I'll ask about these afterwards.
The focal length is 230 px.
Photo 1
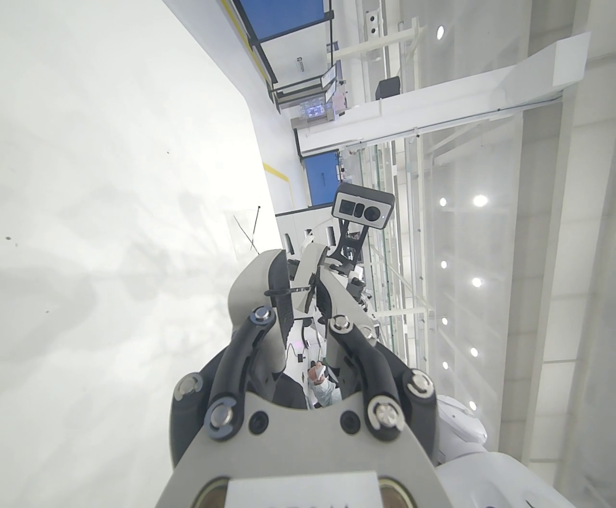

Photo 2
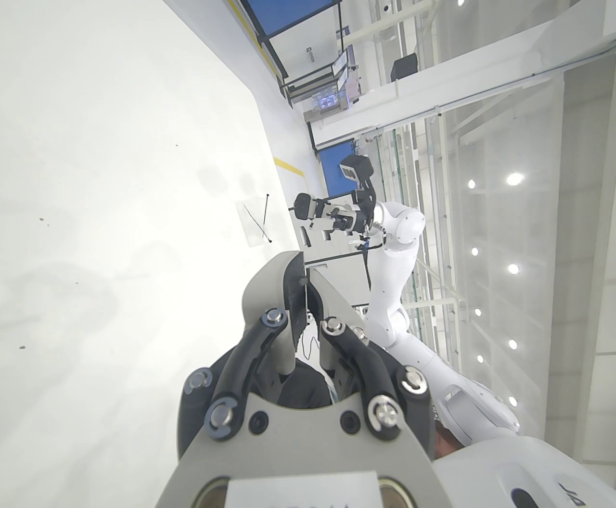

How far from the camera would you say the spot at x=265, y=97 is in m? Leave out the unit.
2.3
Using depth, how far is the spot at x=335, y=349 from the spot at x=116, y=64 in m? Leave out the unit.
0.4
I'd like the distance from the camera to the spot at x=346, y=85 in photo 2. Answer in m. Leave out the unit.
3.5
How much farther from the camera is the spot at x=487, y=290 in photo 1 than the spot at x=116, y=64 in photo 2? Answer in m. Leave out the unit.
3.4
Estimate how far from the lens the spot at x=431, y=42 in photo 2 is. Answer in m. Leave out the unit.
3.4
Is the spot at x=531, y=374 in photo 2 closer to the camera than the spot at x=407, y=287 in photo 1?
Yes
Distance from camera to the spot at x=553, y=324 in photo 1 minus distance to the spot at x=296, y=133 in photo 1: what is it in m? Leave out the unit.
-1.2
